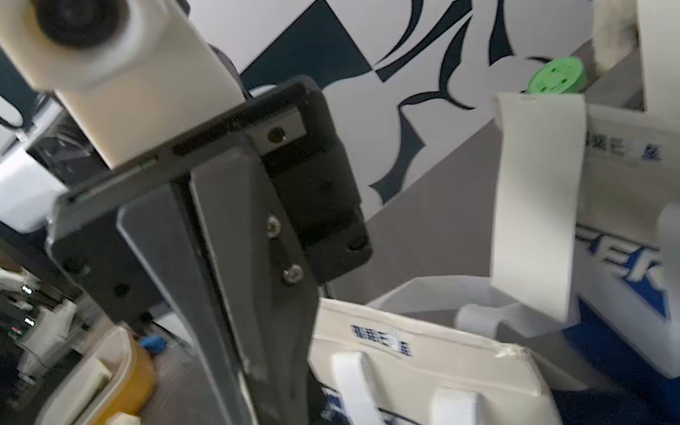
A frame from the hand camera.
How far away from the viewer does the spot at (x=528, y=116) sit (m)? No need to be exact. Just the number.
0.35
Is the spot at (x=142, y=177) further away from the camera than the spot at (x=638, y=309)? Yes or no?
no
How far does the spot at (x=528, y=116) sit from the spot at (x=647, y=233) (m)? No need to be exact. Just the number.
0.10
What depth does the camera see the spot at (x=647, y=233) at (m)? No need to be exact. Just the number.
0.31
If I'm looking through this camera, how far away is the spot at (x=520, y=167) (m)? No need to be exact. Just the number.
0.36
